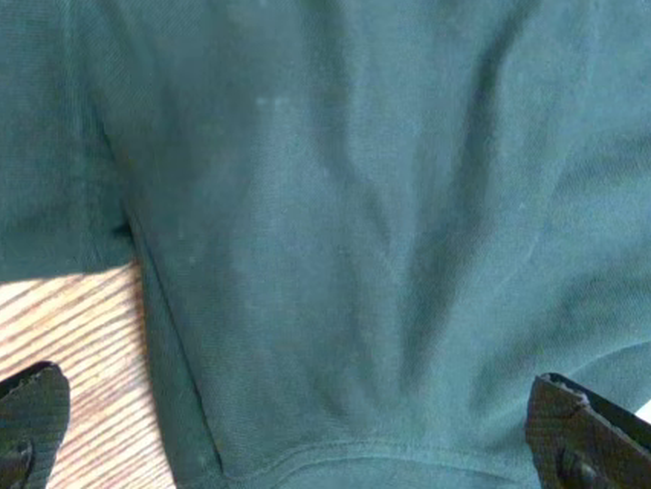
How far away is the fabric at pixel (427, 147) from the hand's fingertips?
Answer:
12.9 centimetres
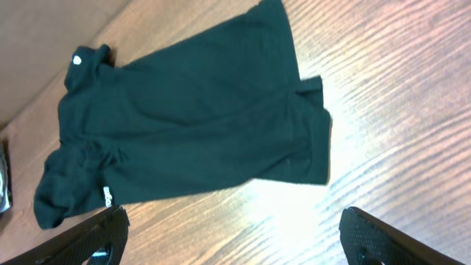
How far away is the white tag at pixel (108, 197) from the hand's fingertips?
Answer:
44.6 centimetres
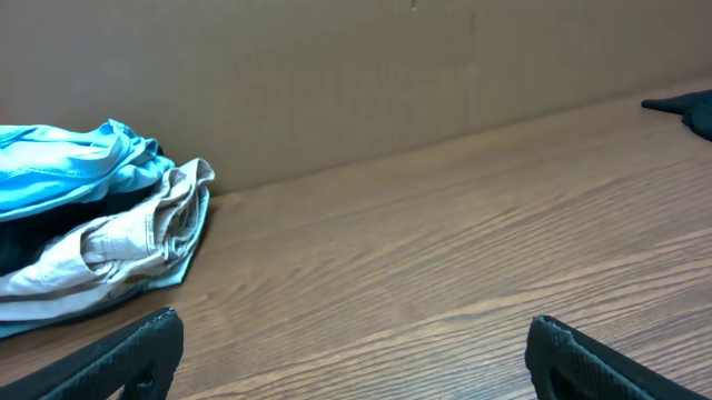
How far away is the light blue garment at pixel (65, 167) from the hand's fingertips?
Answer:
35.5 centimetres
